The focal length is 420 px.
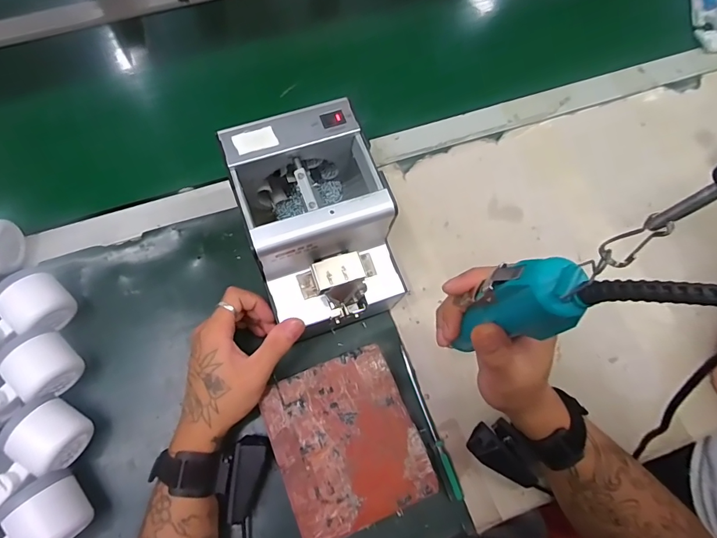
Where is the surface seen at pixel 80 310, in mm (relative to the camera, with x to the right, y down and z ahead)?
(-299, 44, 426)

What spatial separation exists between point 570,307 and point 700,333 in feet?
1.24

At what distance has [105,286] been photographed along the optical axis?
1.447 ft

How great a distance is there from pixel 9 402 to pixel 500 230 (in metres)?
0.54

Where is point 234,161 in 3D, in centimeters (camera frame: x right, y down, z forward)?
(-10.7, -9.2, 35.0)

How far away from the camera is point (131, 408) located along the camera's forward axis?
414 millimetres

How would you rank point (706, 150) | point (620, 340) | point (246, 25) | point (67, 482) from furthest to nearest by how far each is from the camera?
point (246, 25) → point (706, 150) → point (620, 340) → point (67, 482)

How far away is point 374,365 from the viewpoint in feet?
1.35

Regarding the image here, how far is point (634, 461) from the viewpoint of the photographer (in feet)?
1.30

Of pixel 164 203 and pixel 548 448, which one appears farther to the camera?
pixel 164 203

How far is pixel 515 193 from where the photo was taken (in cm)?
53.7

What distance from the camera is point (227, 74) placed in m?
0.96

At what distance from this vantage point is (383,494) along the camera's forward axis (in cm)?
37.7

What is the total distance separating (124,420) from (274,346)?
0.19m

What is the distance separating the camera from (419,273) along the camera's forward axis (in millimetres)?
487

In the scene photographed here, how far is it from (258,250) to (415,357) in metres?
0.22

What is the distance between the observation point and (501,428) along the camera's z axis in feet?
1.32

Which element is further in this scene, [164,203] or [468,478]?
[164,203]

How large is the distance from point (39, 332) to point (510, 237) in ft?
1.71

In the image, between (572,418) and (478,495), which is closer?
(572,418)

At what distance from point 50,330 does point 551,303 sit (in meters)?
0.45

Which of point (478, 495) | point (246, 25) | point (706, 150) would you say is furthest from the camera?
point (246, 25)

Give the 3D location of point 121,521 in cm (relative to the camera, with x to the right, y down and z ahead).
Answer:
(-22.7, 24.1, 38.3)
